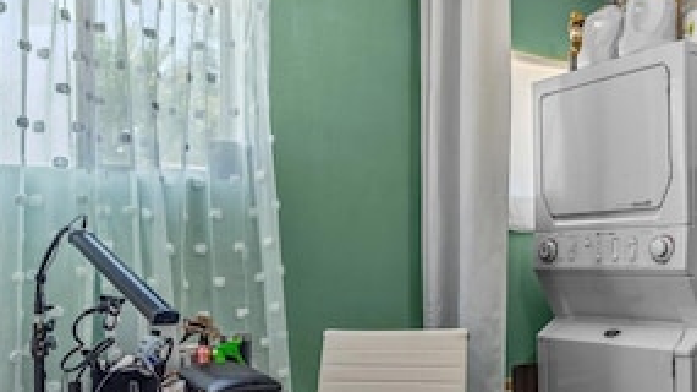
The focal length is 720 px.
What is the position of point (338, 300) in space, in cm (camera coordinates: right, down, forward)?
(-3, 42, 284)

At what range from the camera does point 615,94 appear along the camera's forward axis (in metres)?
2.72

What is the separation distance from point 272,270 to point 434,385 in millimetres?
684

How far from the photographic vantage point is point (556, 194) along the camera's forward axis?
2.95 m

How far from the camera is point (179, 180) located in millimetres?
2450

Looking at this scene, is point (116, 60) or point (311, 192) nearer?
point (116, 60)

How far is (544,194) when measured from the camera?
302cm

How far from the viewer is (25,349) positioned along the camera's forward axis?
2151 millimetres

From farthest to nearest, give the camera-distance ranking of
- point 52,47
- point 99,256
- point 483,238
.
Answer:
point 483,238 > point 52,47 > point 99,256

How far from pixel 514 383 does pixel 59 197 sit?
2024 mm

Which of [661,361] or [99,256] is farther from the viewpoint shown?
[661,361]

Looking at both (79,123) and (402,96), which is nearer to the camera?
(79,123)

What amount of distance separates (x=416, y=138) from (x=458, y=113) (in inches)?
8.6

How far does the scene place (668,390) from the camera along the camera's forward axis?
2.37 meters

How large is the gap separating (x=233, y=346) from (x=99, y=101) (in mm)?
866

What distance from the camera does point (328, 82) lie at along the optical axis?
2.88 meters

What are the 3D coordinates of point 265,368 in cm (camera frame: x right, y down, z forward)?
(-28, 61, 251)

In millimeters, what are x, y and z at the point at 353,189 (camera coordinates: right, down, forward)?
(28, -17, 2913)

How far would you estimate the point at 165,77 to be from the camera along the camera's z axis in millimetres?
2452

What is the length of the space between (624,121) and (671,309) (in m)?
0.72

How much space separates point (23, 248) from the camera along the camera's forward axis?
2.18m

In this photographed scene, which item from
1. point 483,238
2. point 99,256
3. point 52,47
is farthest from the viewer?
point 483,238

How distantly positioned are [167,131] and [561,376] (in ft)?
5.75
